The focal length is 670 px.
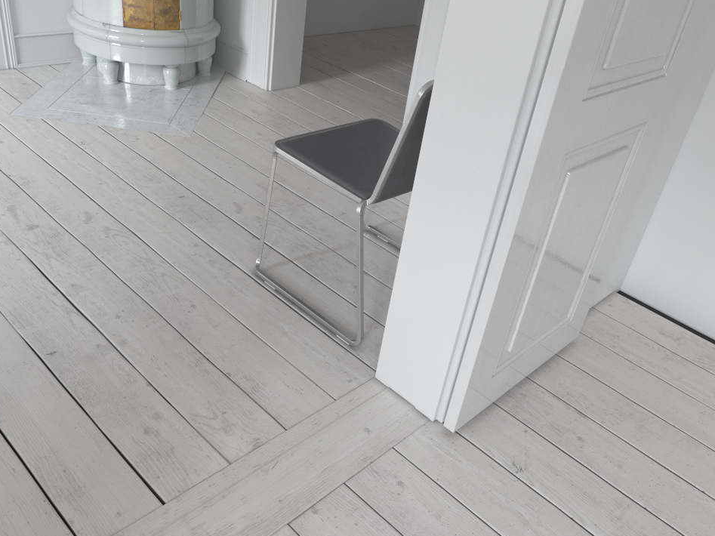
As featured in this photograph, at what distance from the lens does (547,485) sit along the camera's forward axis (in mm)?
1637

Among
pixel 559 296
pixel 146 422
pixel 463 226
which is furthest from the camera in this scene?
pixel 559 296

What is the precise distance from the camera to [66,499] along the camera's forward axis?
56.3 inches

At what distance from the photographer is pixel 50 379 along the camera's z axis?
171 centimetres

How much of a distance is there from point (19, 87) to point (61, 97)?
23cm

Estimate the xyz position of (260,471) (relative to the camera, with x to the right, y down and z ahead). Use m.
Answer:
(-0.23, 0.47, 1.55)

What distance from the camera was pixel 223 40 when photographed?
3.90m

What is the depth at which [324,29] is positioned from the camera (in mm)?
4950

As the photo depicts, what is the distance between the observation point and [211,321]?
1.99m

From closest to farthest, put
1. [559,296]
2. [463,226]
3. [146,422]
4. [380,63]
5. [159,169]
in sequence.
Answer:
1. [463,226]
2. [146,422]
3. [559,296]
4. [159,169]
5. [380,63]

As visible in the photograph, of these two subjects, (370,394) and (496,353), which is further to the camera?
(370,394)

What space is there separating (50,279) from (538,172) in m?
1.51

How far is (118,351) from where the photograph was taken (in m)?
1.84

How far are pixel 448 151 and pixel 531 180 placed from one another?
212mm

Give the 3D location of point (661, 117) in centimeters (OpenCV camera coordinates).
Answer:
(78, -39, 172)

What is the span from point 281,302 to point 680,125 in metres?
1.37

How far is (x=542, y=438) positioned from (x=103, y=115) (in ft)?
8.11

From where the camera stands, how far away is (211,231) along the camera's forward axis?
242cm

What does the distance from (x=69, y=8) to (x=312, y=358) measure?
2.73 metres

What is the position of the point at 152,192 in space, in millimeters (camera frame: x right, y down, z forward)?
(-795, -295, 2612)

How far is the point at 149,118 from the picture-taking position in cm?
321

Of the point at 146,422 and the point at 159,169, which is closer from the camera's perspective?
the point at 146,422

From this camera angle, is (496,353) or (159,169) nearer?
(496,353)
